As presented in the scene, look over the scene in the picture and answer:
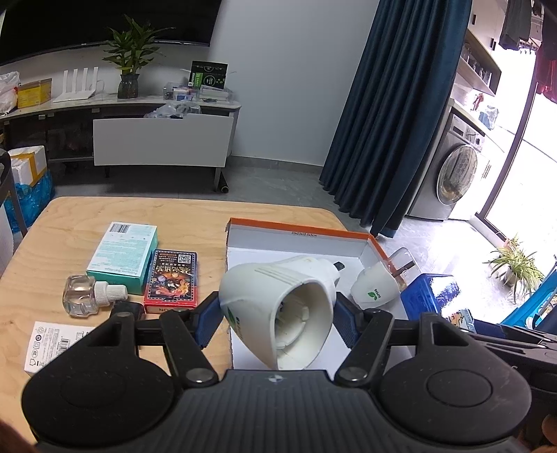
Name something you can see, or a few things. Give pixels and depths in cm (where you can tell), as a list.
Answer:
- white labelled packet (52, 343)
- teal carton (122, 256): 26.5 cm
- red card box (172, 279): 27.6 cm
- wooden table (70, 216): 33.2 cm
- small clear bottle (87, 294)
- orange-rimmed white box (299, 233): 38.2 cm

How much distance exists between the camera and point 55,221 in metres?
0.312

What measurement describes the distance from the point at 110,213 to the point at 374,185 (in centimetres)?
126.9

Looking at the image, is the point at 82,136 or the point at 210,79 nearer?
the point at 82,136

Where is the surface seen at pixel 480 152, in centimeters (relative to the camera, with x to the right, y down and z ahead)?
(163.3, -68.8, 153.5)

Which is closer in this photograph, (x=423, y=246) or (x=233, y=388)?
(x=233, y=388)

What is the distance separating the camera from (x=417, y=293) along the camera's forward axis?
0.629ft

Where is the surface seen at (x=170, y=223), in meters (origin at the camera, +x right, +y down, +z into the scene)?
(-0.170, -0.023, 0.389)

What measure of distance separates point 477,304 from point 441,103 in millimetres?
1069

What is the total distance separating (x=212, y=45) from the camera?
1101 mm

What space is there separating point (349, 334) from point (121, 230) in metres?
0.310

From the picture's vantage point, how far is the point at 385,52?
107.9cm

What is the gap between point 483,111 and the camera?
5.861 ft

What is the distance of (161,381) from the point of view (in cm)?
5.3

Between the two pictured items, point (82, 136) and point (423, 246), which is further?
point (423, 246)

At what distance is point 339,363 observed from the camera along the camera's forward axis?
25.6 cm

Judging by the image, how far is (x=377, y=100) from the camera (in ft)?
3.872

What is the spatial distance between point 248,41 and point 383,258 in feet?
4.573
